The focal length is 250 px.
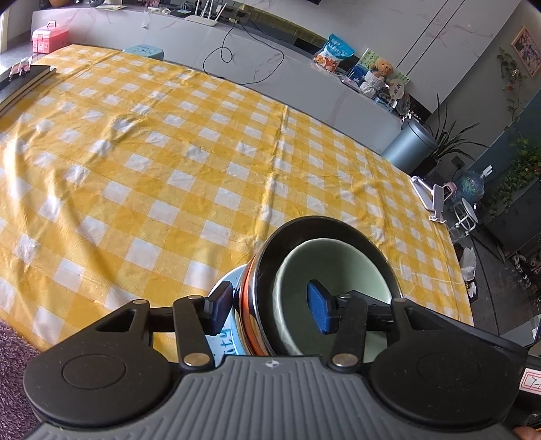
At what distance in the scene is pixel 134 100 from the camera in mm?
324

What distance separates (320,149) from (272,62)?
1077 mm

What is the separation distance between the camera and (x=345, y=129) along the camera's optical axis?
4.864ft

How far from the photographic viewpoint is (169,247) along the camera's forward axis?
22.8 cm

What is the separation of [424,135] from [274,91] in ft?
3.048

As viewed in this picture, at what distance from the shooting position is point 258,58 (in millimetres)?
1186

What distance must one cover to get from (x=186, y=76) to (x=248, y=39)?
98.6 cm

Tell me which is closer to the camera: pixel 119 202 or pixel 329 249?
pixel 329 249

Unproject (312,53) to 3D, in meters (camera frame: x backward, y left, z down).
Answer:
(-1.353, -0.267, -1.126)

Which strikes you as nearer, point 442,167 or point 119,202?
point 119,202

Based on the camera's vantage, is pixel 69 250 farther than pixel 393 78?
No

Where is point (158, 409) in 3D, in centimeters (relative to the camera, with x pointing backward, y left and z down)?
(-4.0, 2.4, 3.9)

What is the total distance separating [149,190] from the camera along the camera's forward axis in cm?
25.2

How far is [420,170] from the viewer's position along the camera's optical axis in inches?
64.72

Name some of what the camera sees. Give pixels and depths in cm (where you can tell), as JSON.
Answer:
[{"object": "white-and-blue plate", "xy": [225, 342], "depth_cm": 18.7}, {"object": "steel bowl", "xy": [304, 230], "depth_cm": 15.6}, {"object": "phone stand", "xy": [429, 196]}, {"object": "yellow checked tablecloth", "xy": [169, 162], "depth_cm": 28.5}, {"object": "pale green bowl", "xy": [335, 267], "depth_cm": 16.2}, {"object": "grey counter", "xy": [304, 81], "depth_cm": 127.5}]

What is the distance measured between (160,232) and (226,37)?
135.6 centimetres

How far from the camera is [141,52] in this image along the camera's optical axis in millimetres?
890

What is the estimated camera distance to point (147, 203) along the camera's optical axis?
24.2 centimetres
